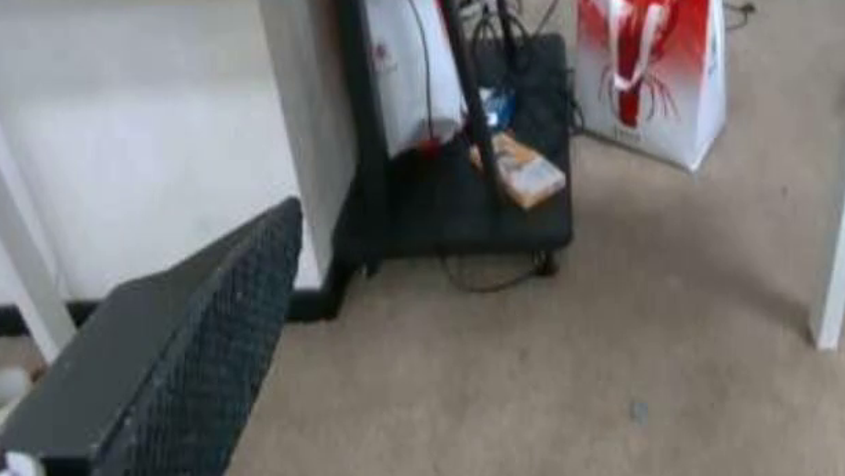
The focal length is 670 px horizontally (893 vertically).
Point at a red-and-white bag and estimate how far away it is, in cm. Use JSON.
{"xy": [651, 39], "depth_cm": 130.8}
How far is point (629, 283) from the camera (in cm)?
111.5
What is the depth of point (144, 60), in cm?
95.2
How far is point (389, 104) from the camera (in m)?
1.172
